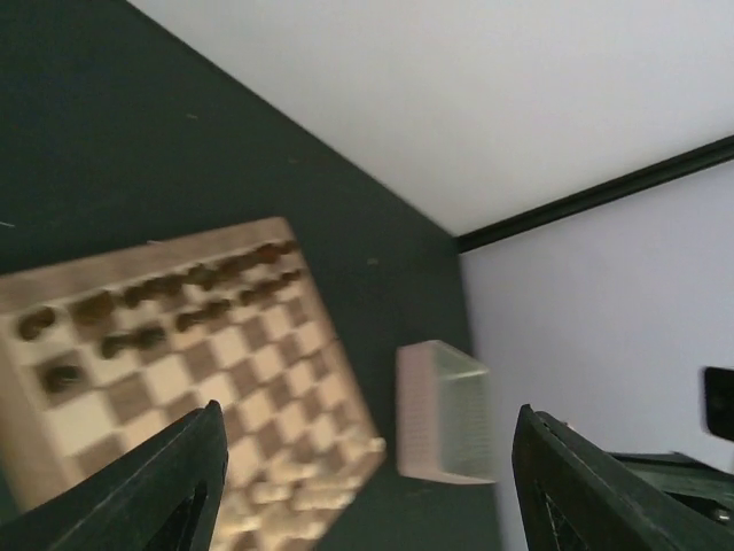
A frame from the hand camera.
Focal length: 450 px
Of the surface at (169, 86) and the surface at (593, 138), which lies nearer to the camera? Reply in plain English.
In the depth comparison of the surface at (169, 86) and the surface at (593, 138), the closer one is the surface at (169, 86).

What's the distance from my viewpoint to the surface at (244, 472)? Roughly is fine. Reply in plain English.
The depth of the surface at (244, 472) is 36 centimeters.

Find the depth of the surface at (262, 520). Roughly is fine. Reply in plain English.
The camera sees the surface at (262, 520) at a depth of 36 centimeters.

the depth at the surface at (218, 199)? Roughly is fine. Reply in plain English.
The camera's distance to the surface at (218, 199) comes out to 45 centimeters.

Tell me how far it is between the surface at (169, 86) and the surface at (593, 138). Roughly is fine. Reply in plain English.
The straight-line distance between the surface at (169, 86) and the surface at (593, 138) is 61 centimeters.

